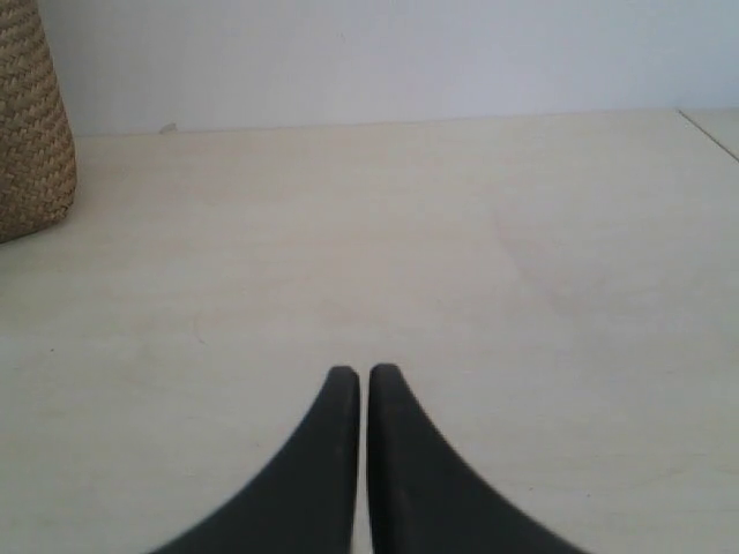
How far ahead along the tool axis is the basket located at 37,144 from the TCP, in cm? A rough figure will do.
36cm
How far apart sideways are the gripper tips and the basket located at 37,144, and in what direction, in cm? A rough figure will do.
left: 26cm
